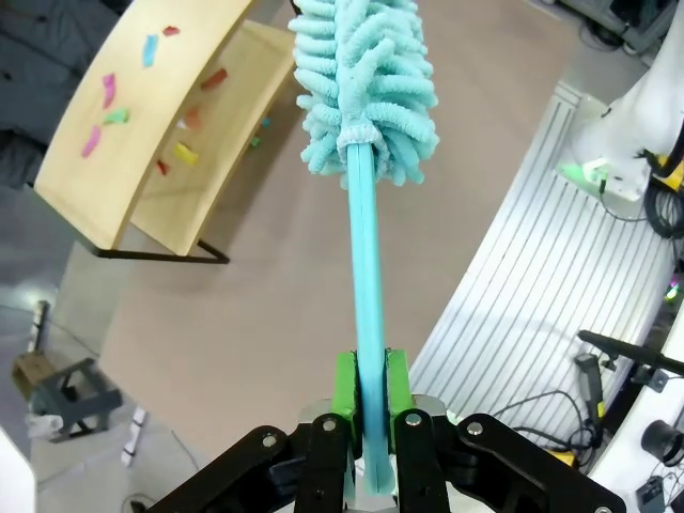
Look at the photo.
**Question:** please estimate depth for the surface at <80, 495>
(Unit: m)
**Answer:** 1.814

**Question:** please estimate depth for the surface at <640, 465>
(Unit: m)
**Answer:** 0.623

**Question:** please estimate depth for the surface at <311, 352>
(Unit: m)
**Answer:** 0.702

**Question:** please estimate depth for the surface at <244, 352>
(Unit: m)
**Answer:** 0.720

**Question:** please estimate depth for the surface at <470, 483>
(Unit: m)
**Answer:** 0.095

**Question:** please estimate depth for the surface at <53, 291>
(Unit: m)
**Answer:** 1.852

